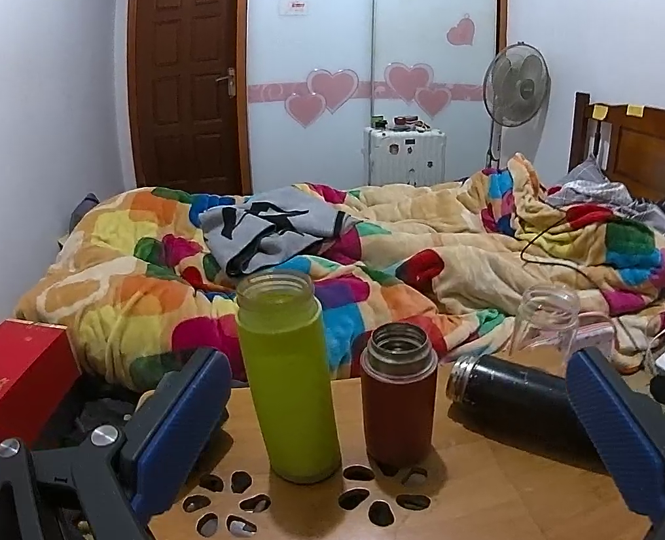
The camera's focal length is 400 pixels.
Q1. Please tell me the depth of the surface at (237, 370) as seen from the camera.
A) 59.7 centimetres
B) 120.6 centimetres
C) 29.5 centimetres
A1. A) 59.7 centimetres

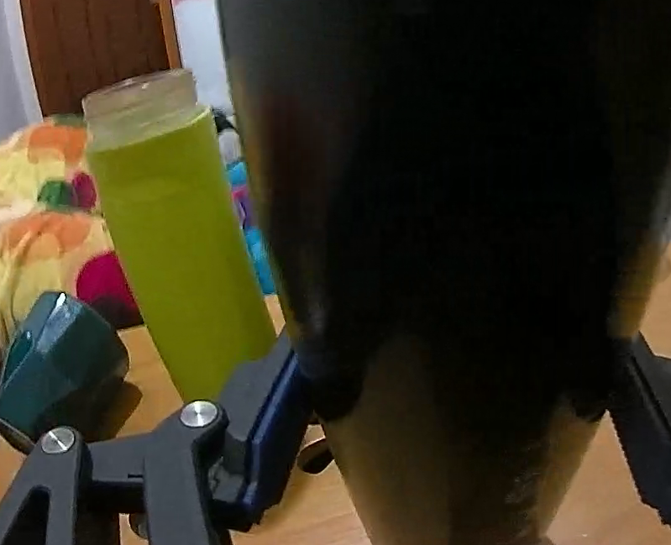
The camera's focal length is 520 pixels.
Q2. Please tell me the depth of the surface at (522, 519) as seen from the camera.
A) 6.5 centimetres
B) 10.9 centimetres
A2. B) 10.9 centimetres

